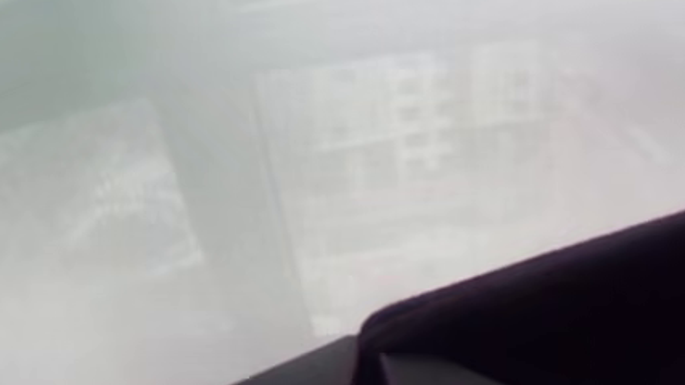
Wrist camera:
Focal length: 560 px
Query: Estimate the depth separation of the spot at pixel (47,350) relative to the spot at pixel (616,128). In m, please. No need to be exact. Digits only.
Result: 0.09
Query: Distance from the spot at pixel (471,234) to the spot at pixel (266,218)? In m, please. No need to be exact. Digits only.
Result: 0.18
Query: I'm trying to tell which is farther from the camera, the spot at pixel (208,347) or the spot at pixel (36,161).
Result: spot at pixel (208,347)
